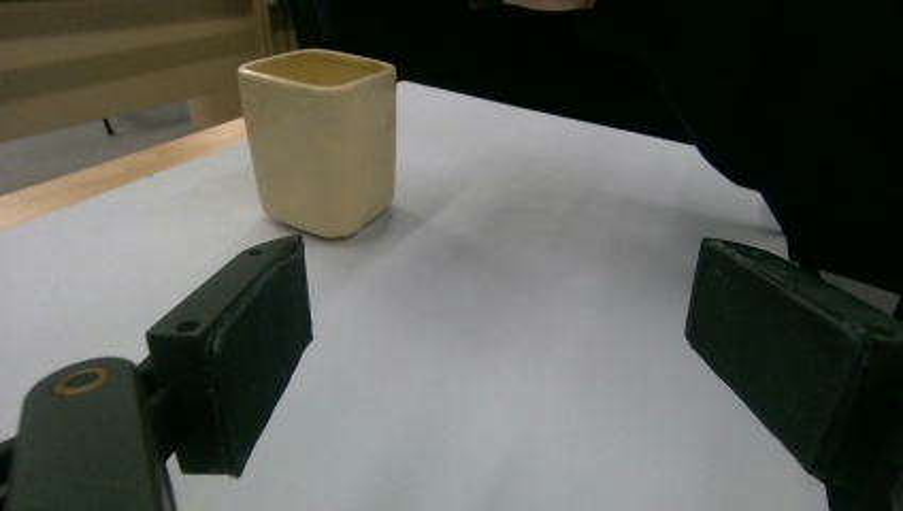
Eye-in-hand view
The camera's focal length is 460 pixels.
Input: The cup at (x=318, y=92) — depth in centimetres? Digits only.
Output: 26.9
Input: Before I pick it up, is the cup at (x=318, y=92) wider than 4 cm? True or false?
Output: True.
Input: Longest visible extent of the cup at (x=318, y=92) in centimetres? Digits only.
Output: 13.8
